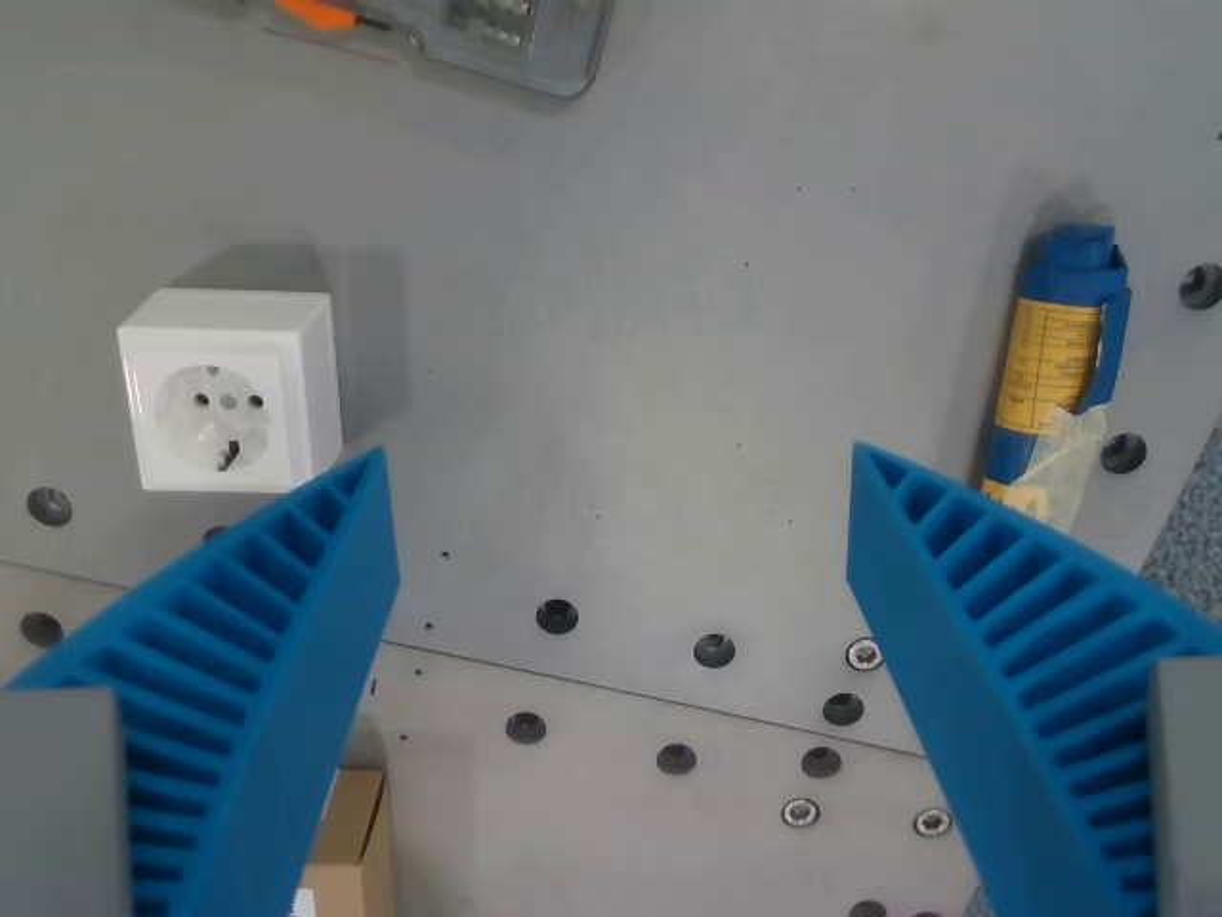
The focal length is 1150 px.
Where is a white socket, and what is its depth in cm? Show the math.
Position in the image: (226, 367)
Edge pixels: (128, 390), (337, 390)
Size in the image = 337 - 128 = 209 px
Real size ≈ 7.2 cm
Depth = focal length · real size / size in the image = 1150 · 7.2 / 209 = 39.6 cm
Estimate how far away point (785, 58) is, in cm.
39.7
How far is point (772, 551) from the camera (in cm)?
48.1
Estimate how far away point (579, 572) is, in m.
0.485
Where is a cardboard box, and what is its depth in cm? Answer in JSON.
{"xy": [350, 874], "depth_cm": 47.4}
